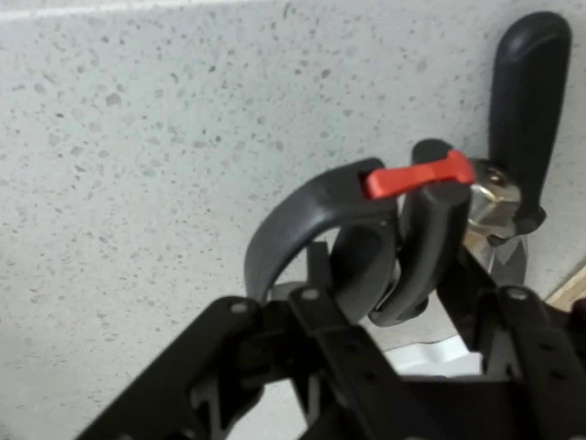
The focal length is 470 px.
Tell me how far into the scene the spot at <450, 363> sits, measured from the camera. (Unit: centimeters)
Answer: 33.8 centimeters
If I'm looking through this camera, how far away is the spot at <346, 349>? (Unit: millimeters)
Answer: 95 millimeters
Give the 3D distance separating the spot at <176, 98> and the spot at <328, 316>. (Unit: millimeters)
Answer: 106 millimeters
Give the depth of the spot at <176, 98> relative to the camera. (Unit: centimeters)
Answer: 17.5 centimeters
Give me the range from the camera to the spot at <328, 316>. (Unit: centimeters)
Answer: 11.4 centimeters
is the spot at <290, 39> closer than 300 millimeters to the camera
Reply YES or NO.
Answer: YES
